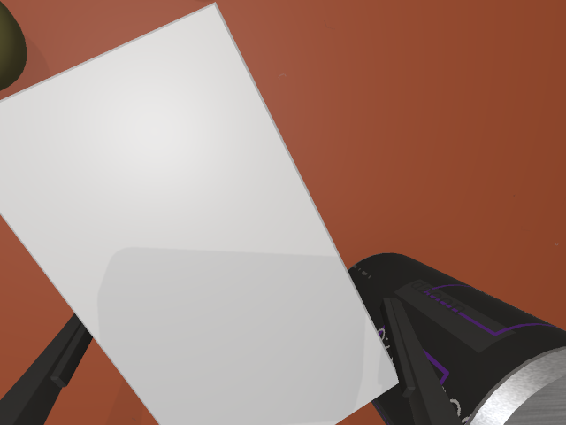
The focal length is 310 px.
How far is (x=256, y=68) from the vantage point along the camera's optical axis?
162mm

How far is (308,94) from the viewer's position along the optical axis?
0.554 feet

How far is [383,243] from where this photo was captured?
19.1 centimetres

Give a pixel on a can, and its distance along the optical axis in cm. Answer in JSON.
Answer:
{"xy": [469, 345], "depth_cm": 10.0}

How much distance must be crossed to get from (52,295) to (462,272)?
241 millimetres

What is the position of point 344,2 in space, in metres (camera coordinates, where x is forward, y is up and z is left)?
(0.166, 0.112, -0.033)

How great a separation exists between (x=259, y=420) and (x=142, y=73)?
4.06 inches

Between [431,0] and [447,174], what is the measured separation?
10.0 cm

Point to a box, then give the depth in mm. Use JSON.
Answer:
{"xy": [188, 234], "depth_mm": 83}

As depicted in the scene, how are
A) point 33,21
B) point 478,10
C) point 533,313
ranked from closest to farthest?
point 33,21, point 478,10, point 533,313

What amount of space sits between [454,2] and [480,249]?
15.2 centimetres

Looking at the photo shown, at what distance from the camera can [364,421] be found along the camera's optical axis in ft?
0.682

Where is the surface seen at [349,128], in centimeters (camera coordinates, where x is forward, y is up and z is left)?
(17.6, 4.8, -3.8)

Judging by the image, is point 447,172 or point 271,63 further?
point 447,172

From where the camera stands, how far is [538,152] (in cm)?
20.5

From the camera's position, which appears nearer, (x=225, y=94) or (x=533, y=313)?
(x=225, y=94)

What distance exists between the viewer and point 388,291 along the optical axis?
14.6 cm

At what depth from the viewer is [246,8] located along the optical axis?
156 mm

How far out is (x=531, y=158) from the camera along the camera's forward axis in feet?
0.671
